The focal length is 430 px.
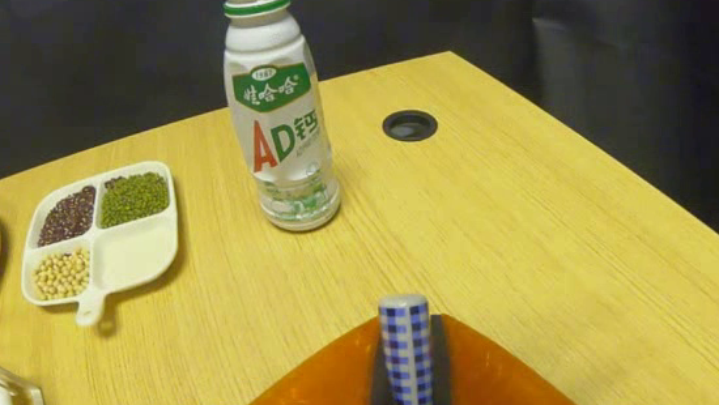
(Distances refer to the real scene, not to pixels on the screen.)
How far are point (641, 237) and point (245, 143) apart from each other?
10.96 inches

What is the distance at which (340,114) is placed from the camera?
42.6 cm

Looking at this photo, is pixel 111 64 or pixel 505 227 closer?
pixel 505 227

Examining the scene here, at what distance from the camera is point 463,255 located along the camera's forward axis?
0.275 meters

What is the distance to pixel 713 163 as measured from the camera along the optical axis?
50.1 cm

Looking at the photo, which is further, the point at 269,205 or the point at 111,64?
the point at 111,64

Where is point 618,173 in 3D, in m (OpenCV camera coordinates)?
(0.214, -0.023, 0.308)

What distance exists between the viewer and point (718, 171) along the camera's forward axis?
49.8 cm

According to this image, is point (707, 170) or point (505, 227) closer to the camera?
point (505, 227)

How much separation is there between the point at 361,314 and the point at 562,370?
0.123m

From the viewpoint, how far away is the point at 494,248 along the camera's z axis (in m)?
0.275

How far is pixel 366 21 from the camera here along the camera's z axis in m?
0.588

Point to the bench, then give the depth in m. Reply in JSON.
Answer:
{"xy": [564, 255], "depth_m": 0.260}

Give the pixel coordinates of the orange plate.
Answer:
[485, 387]

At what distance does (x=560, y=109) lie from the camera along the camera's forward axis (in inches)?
27.05

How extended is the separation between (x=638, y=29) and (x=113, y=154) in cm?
73.4

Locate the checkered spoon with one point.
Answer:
(404, 380)

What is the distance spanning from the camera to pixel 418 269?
27.1 centimetres

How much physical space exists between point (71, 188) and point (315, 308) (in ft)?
0.904

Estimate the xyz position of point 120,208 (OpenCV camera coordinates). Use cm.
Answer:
(-20.3, 1.2, 32.4)
